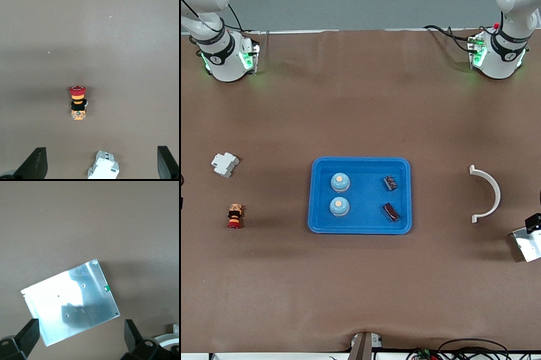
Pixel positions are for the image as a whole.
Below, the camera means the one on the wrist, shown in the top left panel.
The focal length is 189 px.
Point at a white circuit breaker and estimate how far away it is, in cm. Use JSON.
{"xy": [103, 169], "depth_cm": 48.3}
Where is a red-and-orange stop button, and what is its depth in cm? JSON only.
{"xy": [78, 101], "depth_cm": 44.8}
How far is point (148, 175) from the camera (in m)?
0.540
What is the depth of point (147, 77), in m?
0.478
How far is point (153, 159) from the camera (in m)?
0.530
